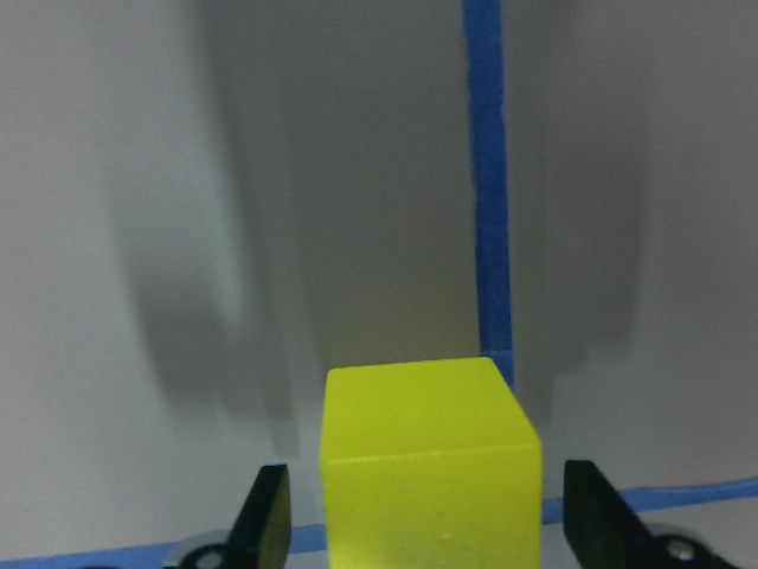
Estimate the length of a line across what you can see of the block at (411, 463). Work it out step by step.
Real span ≈ 4.9 cm
Endpoints: (321, 463), (540, 463)
Span in pixels = 540 - 321 = 219 px
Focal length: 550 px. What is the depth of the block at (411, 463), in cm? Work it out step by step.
Depth = focal length · real span / span in pixels = 550 · 4.9 / 219 = 12.3 cm
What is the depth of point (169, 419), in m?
0.17
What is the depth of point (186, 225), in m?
0.15
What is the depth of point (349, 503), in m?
0.12
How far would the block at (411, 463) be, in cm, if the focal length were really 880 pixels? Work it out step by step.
Depth = focal length · real span / span in pixels = 880 · 4.9 / 219 = 19.7 cm
